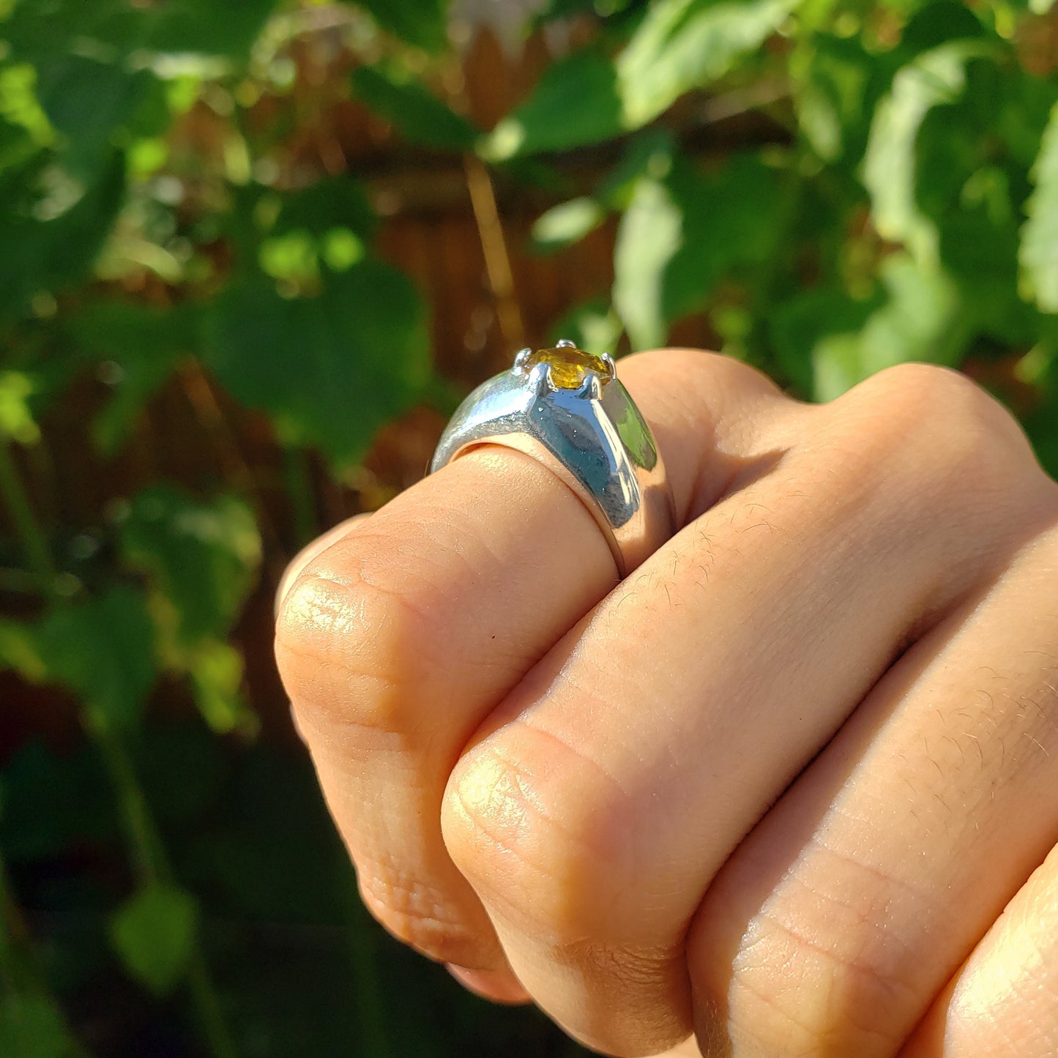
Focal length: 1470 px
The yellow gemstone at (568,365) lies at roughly 5.3 inches from the camera.
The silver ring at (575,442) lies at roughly 5.1 inches from the camera.
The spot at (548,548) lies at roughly 5.0 inches from the camera.
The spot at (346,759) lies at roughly 5.0 inches from the camera.
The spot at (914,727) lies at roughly 4.7 inches from the camera.
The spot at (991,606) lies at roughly 4.9 inches from the camera.
